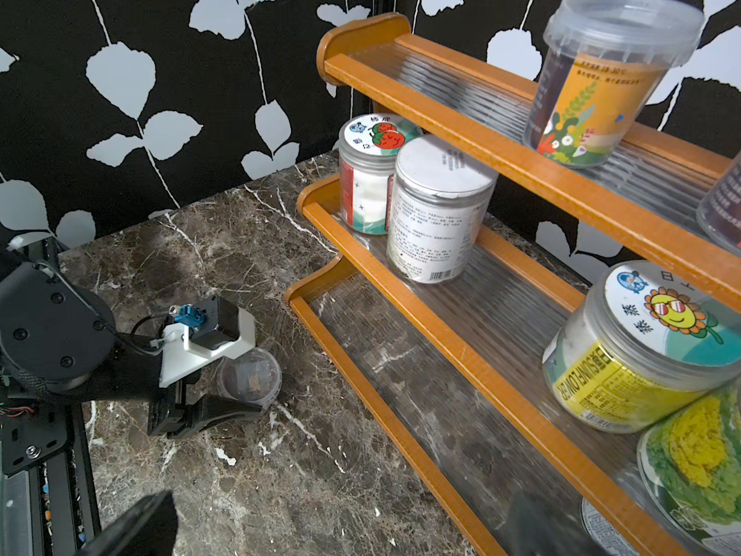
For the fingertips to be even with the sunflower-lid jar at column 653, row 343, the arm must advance 11.0 centimeters.
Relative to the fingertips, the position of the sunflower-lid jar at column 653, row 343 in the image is higher.
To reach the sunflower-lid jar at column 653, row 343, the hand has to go right.
